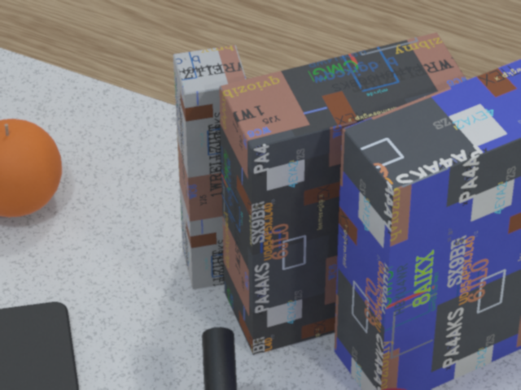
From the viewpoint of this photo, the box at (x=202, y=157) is 4 ft away.
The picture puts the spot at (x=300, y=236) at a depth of 4 ft.
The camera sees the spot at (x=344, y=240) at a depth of 4 ft.
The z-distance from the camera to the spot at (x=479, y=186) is 4 ft.
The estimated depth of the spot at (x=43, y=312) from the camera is 5 ft.
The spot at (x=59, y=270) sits 5 ft from the camera.
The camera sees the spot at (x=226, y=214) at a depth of 5 ft.
